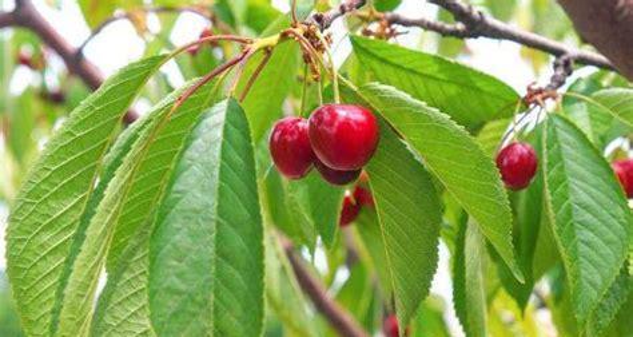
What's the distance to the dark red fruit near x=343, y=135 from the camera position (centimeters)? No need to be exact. Depth: 56 cm.
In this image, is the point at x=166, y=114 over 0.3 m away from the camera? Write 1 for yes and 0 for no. 1
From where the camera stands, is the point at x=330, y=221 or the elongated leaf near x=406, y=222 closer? The elongated leaf near x=406, y=222 is closer.
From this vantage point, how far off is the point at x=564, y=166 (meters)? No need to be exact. The point at x=564, y=166 sits about 0.64 m away.
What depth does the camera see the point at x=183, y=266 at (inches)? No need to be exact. That's 20 in.
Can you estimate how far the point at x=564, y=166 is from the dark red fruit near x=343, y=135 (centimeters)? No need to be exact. Around 11 cm.
